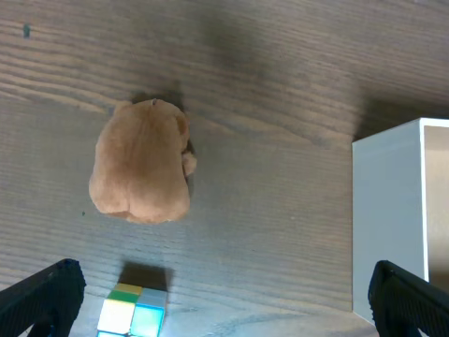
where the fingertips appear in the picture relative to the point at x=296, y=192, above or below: below
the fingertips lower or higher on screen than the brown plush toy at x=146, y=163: lower
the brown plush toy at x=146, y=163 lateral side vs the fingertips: left
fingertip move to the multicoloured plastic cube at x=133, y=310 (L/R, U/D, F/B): 7.5 cm left / 14.6 cm down / 10.5 cm forward
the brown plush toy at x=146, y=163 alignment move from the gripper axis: 5.8 cm left / 2.6 cm down
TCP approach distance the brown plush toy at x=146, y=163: 14.0 cm
